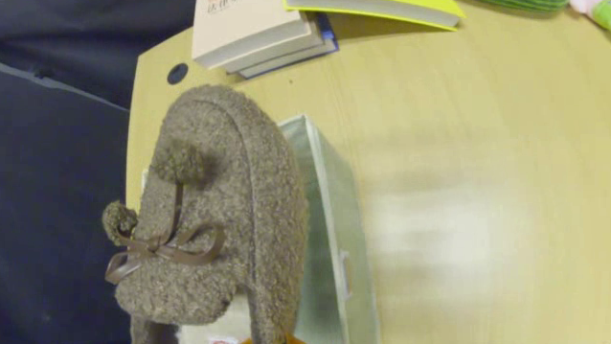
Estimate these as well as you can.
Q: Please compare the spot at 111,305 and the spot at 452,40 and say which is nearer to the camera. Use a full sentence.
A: Comparing the spot at 111,305 with the spot at 452,40, the nearer to the camera is the spot at 452,40.
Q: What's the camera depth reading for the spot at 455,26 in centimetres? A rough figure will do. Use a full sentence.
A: The camera is separated from the spot at 455,26 by 42 cm.
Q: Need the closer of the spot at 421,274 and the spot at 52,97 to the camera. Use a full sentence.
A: In the comparison between the spot at 421,274 and the spot at 52,97, the closer to the camera is the spot at 421,274.
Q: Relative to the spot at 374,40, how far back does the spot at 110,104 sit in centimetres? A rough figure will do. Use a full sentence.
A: The range offset of the spot at 110,104 beyond the spot at 374,40 is 42 cm.
